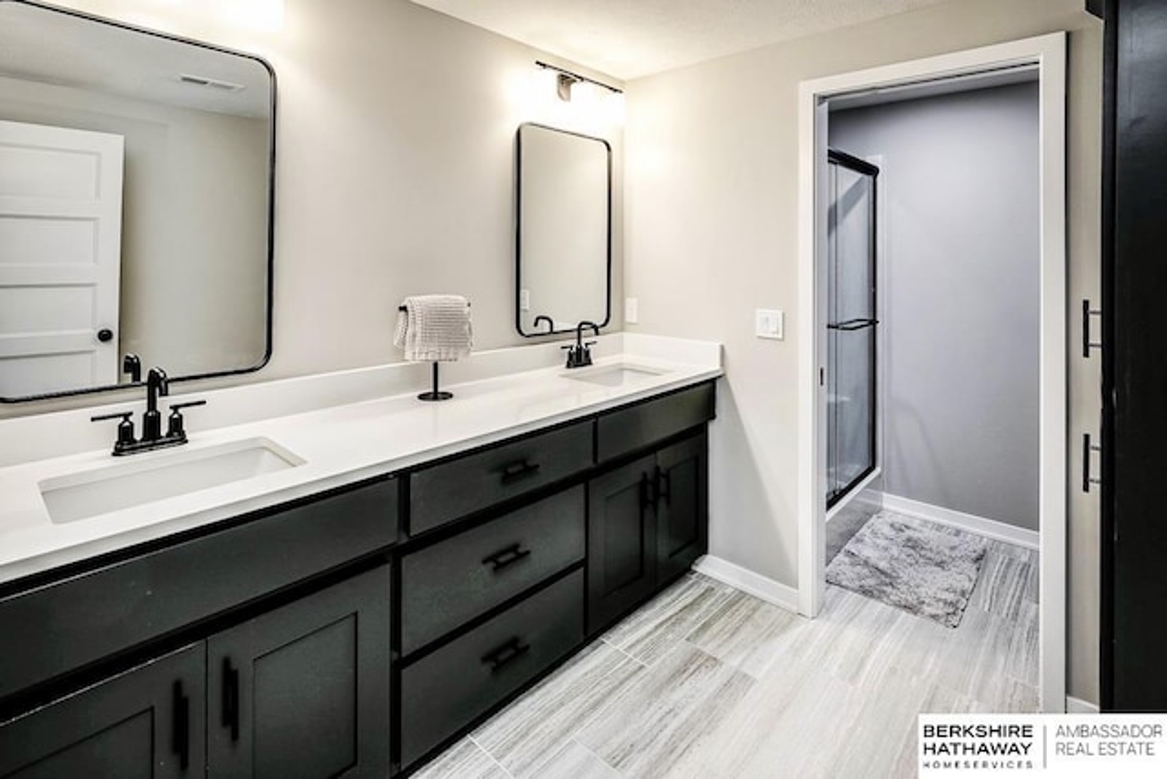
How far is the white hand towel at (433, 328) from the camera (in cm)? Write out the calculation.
Endpoints: (394, 331), (472, 331)
Physical size ≈ 25.6 cm
Size in pixels = 472 - 394 = 78 px
Focal length ≈ 660 px
Depth = focal length · physical size / size in pixels = 660 · 25.6 / 78 = 216.6 cm
